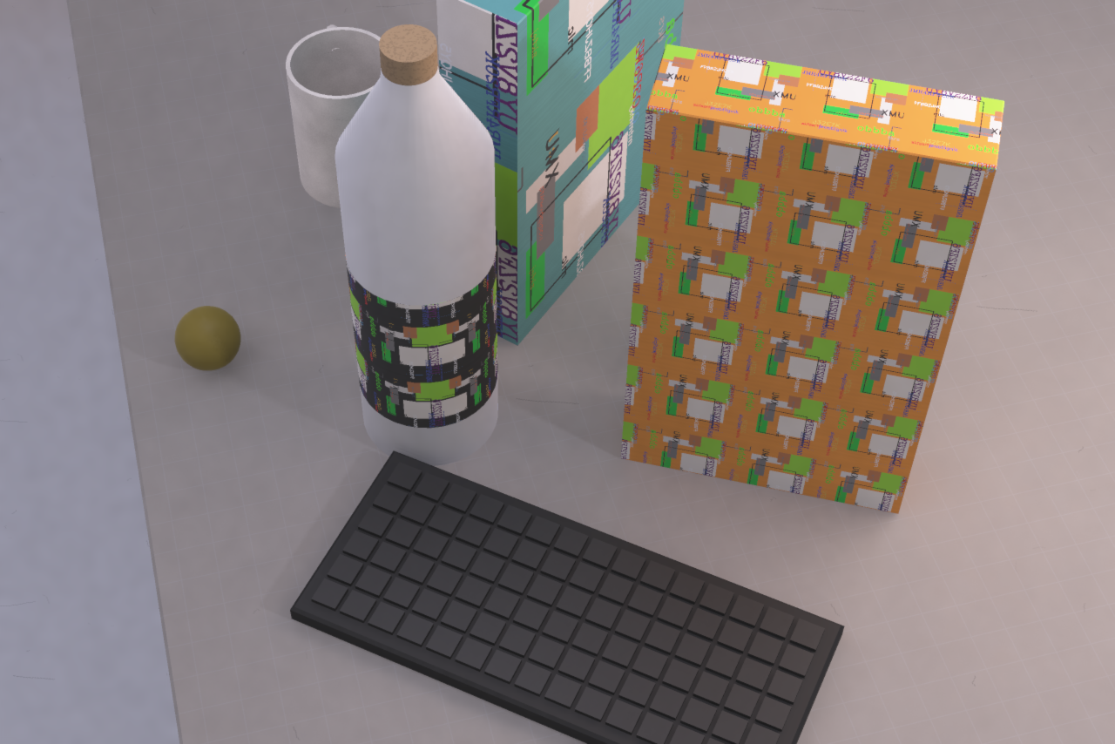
What depth would a depth sensor at the camera report for the box at (x=798, y=271)? Answer: 98.8 centimetres
What depth would a depth sensor at the camera report for the keyboard at (x=563, y=618)? Answer: 106.2 centimetres
What depth would a depth sensor at the camera report for the ball at (x=207, y=338)? Answer: 116.6 centimetres
